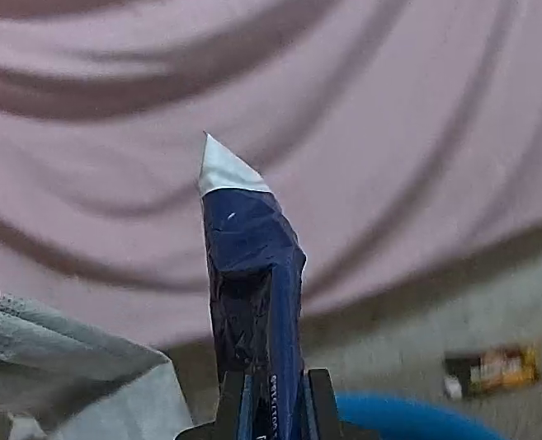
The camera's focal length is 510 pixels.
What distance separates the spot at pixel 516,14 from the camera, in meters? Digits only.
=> 0.812
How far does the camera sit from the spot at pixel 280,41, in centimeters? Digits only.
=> 87.1
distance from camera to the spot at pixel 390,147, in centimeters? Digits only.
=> 88.8
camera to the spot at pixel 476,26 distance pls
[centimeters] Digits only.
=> 82.9
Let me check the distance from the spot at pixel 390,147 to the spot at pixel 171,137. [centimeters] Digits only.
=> 39.8
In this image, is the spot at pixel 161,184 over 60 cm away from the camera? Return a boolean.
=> True
